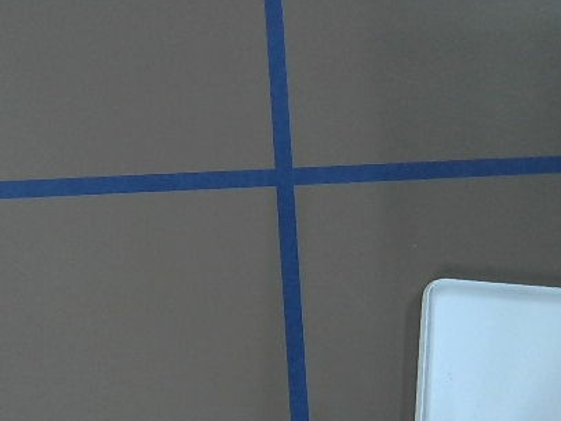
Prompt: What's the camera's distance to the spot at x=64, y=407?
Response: about 333 mm

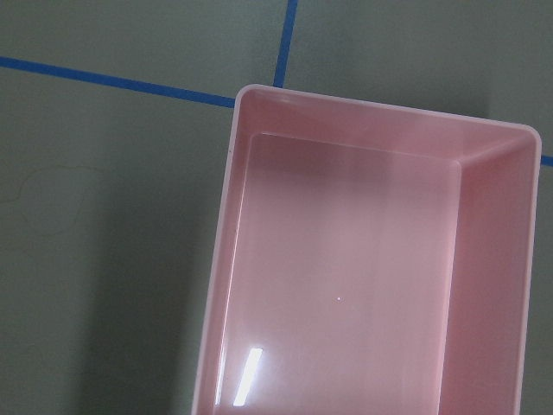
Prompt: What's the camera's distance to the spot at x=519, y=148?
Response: about 333 mm

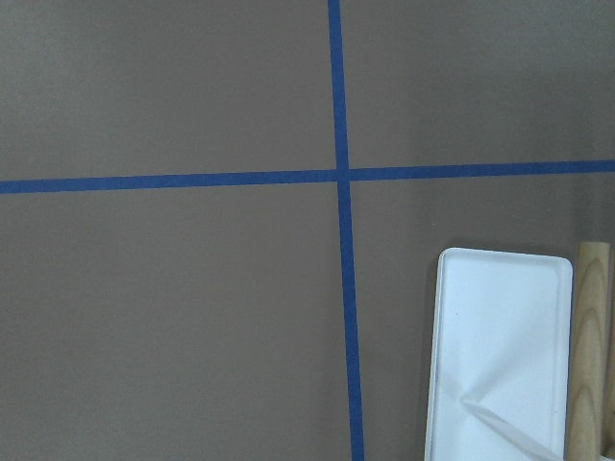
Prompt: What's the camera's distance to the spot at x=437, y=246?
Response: about 359 mm

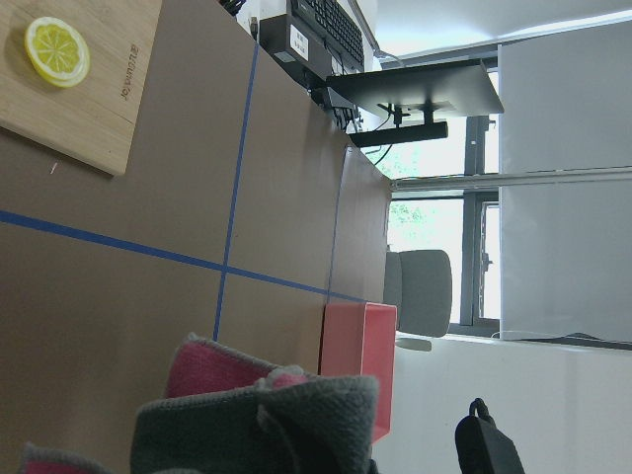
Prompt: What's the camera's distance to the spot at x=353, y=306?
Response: about 1018 mm

